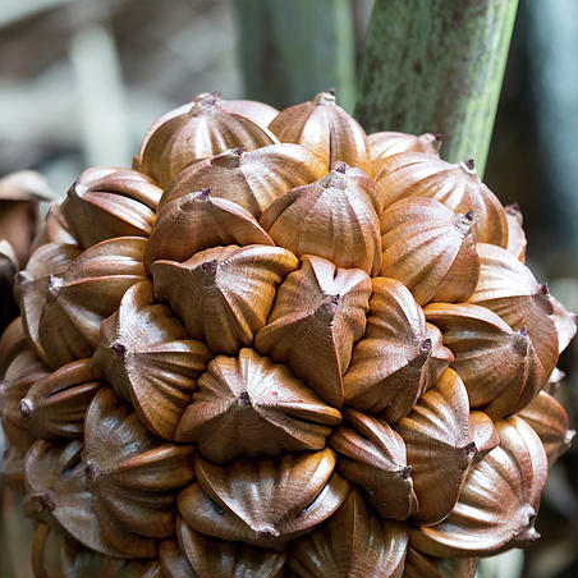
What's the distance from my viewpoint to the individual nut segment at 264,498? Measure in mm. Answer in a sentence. I'd estimate 728 mm.
